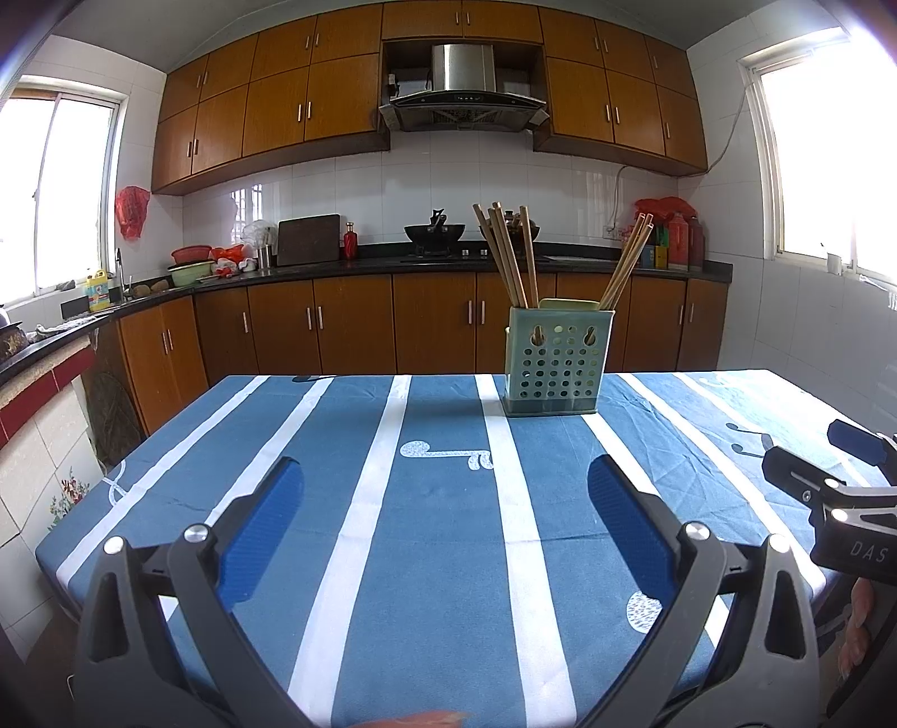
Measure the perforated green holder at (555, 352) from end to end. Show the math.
Real size: about 15.0 cm
Opposite edges: (555, 414), (561, 299)
Apparent size = sqrt((561 - 555)^2 + (414 - 299)^2) = 115 px
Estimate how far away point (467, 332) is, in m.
1.545
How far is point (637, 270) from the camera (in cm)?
145.0
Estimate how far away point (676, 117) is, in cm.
130.9
